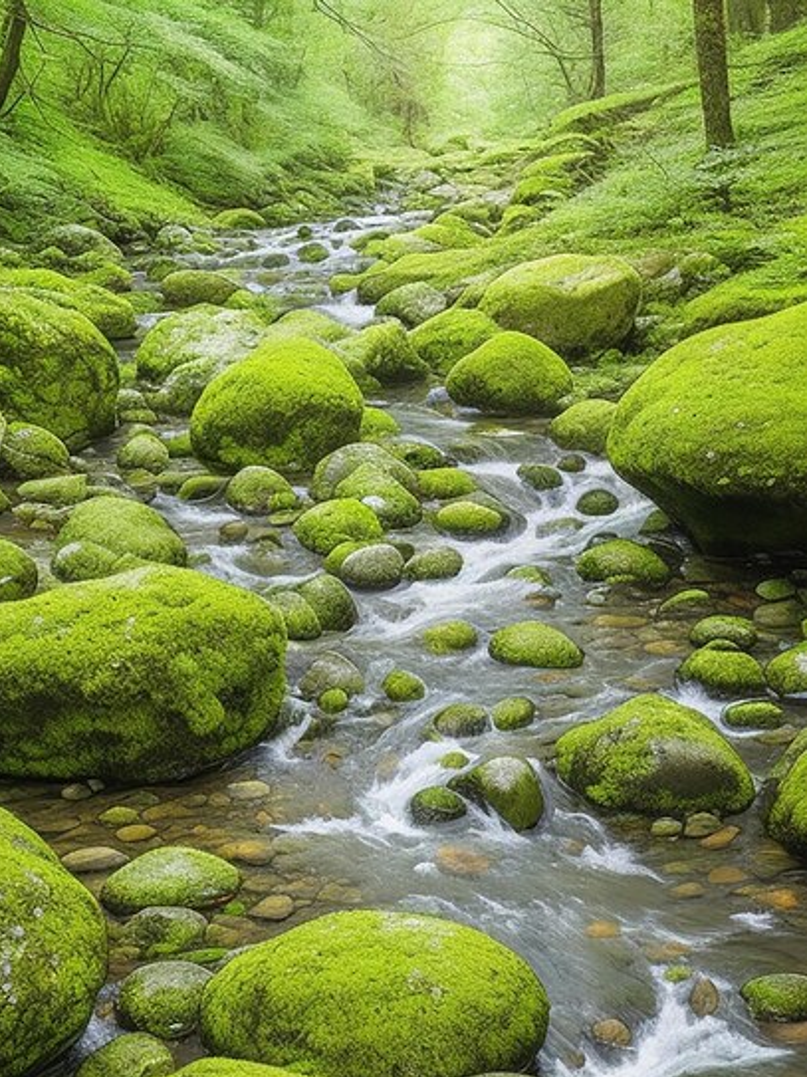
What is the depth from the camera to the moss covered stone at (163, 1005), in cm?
401.2
